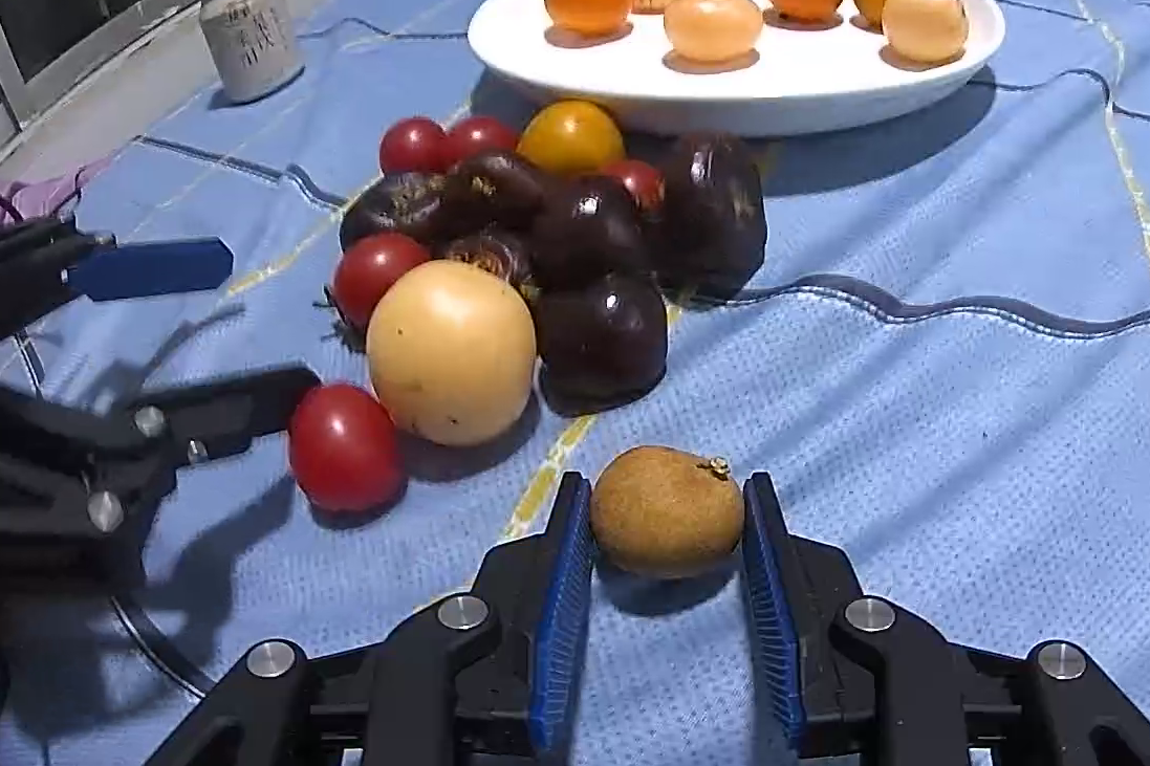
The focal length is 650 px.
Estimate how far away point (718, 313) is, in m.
0.177
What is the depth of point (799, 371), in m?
0.159
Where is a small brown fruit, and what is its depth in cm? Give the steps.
Pixel: (665, 522)
Opposite edges: (655, 579), (677, 450)
Size in the image = sqrt((677 - 655)^2 + (579 - 450)^2) = 131 px
True size: about 2.4 cm
Depth = focal length * true size / size in the image = 650 * 2.4 / 131 = 11.9 cm
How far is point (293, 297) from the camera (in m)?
0.205
